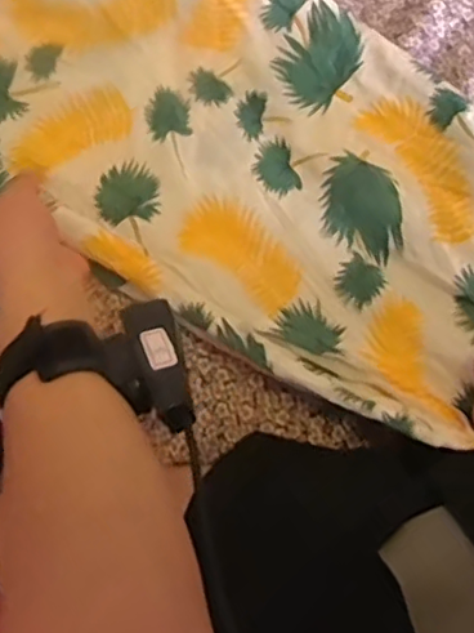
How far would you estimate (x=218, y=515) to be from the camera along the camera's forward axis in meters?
0.522

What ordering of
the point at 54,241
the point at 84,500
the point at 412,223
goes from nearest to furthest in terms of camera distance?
the point at 84,500, the point at 54,241, the point at 412,223

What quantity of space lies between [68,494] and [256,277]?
239mm

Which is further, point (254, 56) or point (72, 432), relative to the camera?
point (254, 56)

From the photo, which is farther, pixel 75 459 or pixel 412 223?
pixel 412 223

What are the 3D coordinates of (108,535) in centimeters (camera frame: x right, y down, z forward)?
(-5.2, 8.6, 32.4)

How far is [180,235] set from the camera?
53.2 centimetres

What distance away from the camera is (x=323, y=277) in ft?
1.721

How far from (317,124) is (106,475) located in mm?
321

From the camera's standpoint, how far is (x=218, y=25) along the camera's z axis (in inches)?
21.63

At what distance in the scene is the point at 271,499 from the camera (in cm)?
52.8

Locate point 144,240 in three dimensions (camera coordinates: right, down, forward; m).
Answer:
(-0.065, -0.054, 0.523)

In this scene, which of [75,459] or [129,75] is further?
[129,75]

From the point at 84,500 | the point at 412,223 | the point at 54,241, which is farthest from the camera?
the point at 412,223

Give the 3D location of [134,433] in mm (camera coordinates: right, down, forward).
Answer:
(-51, 56, 392)

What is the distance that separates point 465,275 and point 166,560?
0.942 feet

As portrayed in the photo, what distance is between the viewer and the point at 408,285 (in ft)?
1.745

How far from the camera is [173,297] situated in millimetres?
520

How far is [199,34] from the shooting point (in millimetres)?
552

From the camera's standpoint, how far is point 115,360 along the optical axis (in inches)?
16.37

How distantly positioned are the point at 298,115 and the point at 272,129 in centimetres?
2.2

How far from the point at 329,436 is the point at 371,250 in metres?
0.136

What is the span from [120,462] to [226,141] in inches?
10.84
